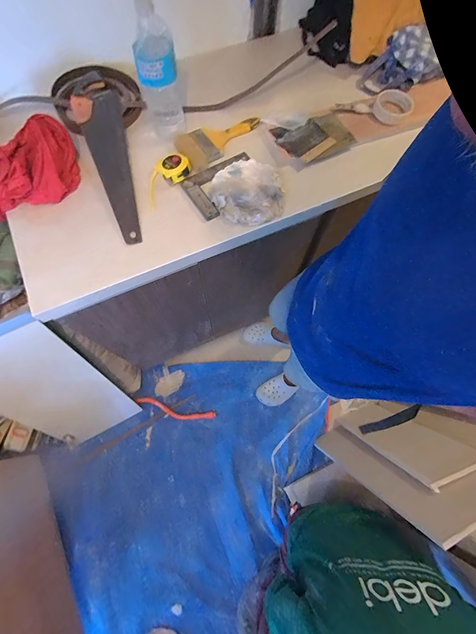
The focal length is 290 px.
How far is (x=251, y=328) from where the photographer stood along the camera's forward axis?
1.45 metres

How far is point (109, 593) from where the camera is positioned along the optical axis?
115.1 cm

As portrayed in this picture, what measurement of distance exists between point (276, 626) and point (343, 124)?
118.7 centimetres

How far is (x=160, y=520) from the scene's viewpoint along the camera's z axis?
1.22 meters

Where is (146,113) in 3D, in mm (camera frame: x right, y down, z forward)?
(-238, -532, 768)

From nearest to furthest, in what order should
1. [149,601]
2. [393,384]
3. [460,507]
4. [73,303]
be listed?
[393,384] < [73,303] < [460,507] < [149,601]

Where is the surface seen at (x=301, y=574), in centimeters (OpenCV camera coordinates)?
(15.9, 65.0, 74.3)

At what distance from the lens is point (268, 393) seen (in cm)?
135.9

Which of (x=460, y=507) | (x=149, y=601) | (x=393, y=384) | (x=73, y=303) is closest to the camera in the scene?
(x=393, y=384)

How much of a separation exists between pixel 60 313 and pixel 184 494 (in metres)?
0.98

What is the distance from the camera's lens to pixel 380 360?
43.9 centimetres

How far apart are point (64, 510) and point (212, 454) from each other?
659 mm

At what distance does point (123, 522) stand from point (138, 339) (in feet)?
2.70

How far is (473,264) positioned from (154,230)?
0.58 m

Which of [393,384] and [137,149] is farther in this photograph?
[137,149]

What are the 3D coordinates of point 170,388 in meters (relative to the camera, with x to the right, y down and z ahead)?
(-0.316, 0.331, 1.371)

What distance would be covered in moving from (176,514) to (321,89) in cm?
161.1

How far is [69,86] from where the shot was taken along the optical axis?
0.76m

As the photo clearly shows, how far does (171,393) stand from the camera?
136.2 cm

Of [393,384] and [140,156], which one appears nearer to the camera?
[393,384]

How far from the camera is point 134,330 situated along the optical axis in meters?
0.94

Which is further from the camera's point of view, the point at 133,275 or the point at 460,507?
the point at 460,507

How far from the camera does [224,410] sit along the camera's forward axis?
1364mm
